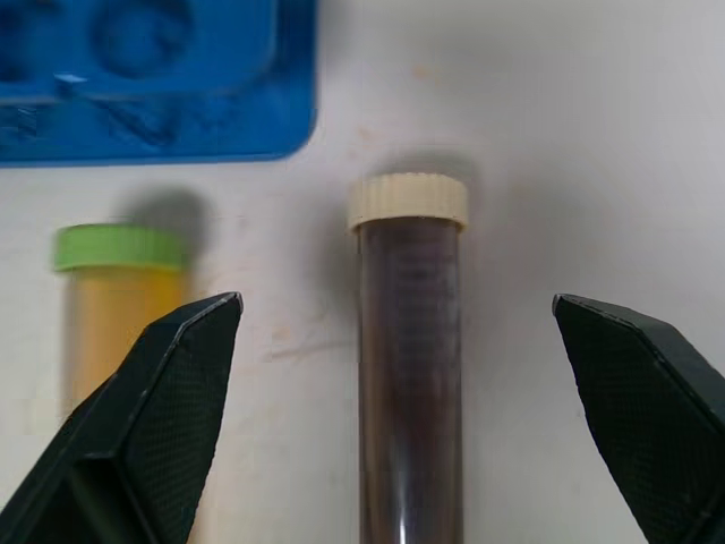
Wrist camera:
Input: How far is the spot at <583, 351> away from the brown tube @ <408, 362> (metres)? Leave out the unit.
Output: 0.041
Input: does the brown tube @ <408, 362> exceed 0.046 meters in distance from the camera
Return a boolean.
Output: True
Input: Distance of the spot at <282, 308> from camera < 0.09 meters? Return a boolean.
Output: False
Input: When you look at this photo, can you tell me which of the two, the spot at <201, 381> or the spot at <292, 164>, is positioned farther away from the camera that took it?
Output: spot at <292, 164>
